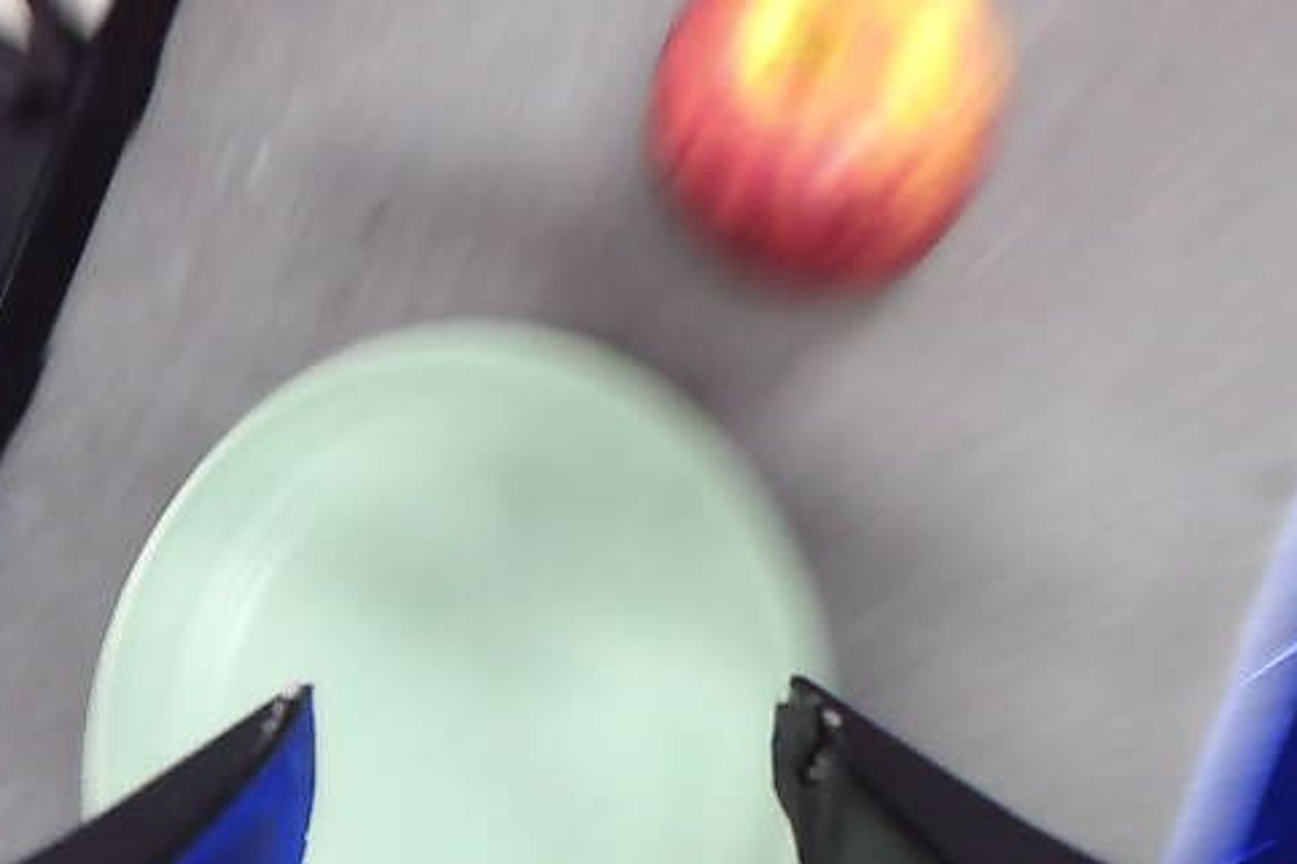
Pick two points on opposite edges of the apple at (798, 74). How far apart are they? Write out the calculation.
Actual size ≈ 7.0 cm
Endpoints: (667, 35), (992, 133)
Size in pixels = sqrt((992 - 667)^2 + (133 - 35)^2) = 339 px
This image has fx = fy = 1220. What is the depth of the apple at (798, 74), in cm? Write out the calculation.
Depth = focal length * actual size / size in pixels = 1220 * 7.0 / 339 = 25.2 cm
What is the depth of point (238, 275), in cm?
37.8
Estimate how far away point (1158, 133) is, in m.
0.27
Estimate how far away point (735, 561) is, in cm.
29.9
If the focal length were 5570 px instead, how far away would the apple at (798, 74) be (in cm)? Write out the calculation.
Depth = focal length * actual size / size in pixels = 5570 * 7.0 / 339 = 115.0 cm
